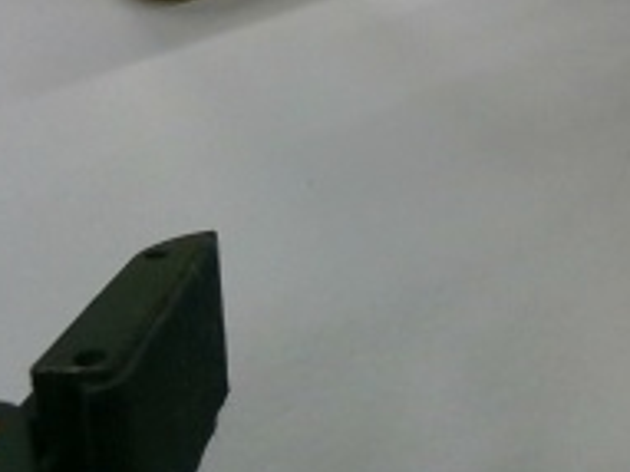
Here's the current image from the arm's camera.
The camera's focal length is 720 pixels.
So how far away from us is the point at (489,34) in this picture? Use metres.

Roughly 0.269 metres

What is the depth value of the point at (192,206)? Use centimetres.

Roughly 21.8 centimetres

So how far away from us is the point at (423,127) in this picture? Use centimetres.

Roughly 23.4 centimetres

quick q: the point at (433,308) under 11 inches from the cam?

Yes

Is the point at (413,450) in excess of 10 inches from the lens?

No

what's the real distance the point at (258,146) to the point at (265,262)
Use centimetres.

Roughly 5.0 centimetres

